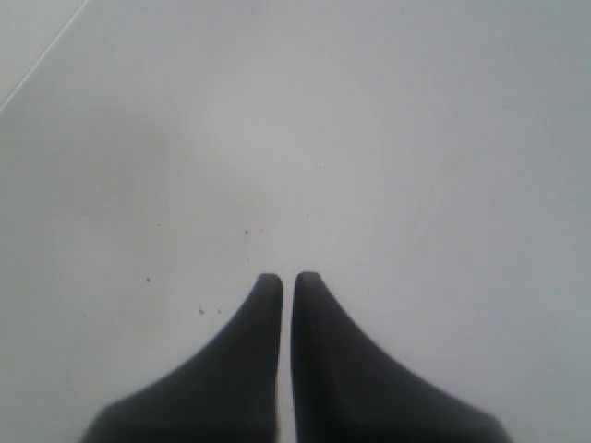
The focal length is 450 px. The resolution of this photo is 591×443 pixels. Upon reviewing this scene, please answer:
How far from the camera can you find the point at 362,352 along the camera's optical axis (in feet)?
0.248

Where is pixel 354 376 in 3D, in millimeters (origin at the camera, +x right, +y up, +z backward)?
(9, -26, -67)

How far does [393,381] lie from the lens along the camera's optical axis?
0.065 metres

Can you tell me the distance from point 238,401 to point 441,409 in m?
0.025

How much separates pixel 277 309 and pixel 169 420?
0.148 feet

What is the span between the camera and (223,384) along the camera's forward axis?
0.064 m

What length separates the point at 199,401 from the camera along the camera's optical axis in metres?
0.058

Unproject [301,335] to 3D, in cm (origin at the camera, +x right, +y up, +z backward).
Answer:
(0.2, -2.6, -8.8)

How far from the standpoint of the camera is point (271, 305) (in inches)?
3.71

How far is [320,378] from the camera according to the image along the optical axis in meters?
0.067

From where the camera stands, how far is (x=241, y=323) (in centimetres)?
8.6

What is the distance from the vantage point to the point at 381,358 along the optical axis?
0.074 m

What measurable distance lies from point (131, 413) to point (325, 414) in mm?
23

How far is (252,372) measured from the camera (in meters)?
0.069

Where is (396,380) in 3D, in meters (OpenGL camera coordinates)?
(0.015, -0.026, -0.065)
